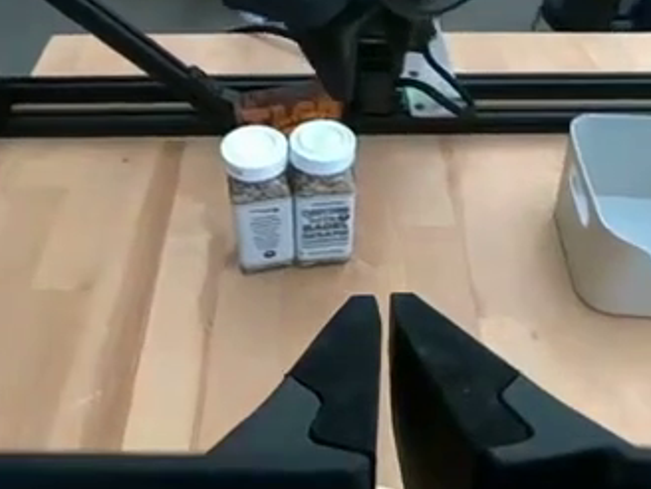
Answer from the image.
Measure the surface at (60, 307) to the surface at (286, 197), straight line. The distance is about 0.185 m.
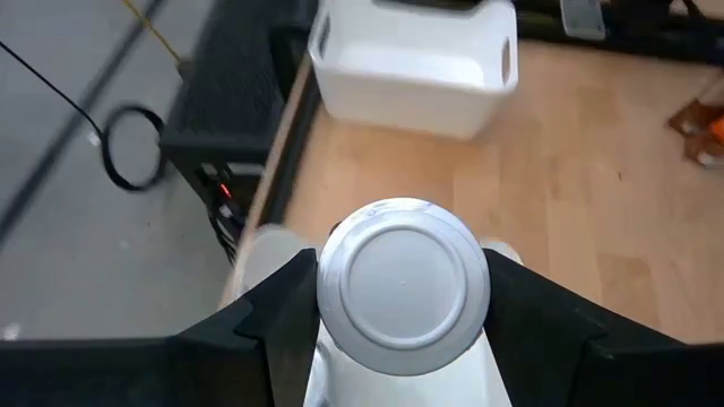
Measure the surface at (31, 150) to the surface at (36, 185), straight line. The distance is about 0.171 m.
